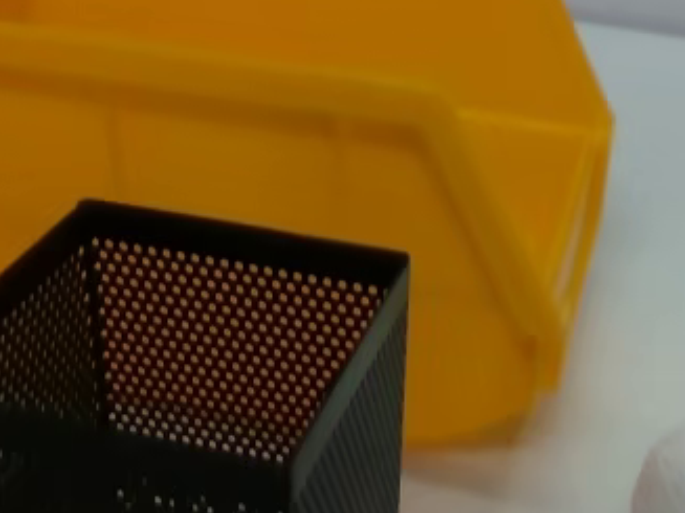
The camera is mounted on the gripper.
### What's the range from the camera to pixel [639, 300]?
17.7 in.

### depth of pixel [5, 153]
13.8 in.

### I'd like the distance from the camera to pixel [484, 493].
14.1 in.

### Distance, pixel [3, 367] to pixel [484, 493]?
6.3 in.

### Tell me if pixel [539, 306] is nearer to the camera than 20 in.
Yep.

